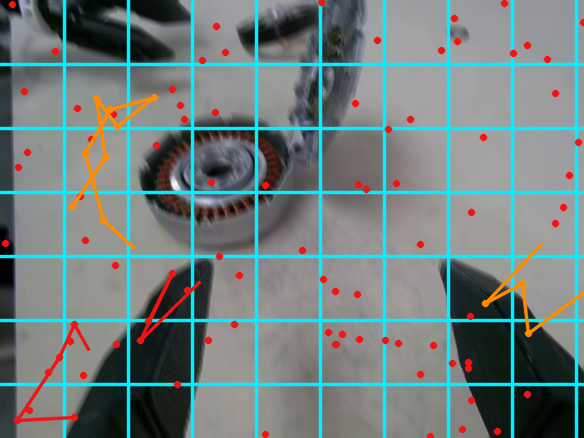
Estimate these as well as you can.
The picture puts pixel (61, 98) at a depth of 317mm.
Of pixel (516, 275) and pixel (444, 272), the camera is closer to pixel (444, 272).
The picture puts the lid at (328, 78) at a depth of 186mm.
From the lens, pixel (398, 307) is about 179mm away.
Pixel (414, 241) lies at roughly 204mm from the camera.
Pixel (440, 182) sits 231mm from the camera.
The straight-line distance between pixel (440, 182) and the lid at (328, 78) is 102mm.
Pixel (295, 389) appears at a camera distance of 157mm.
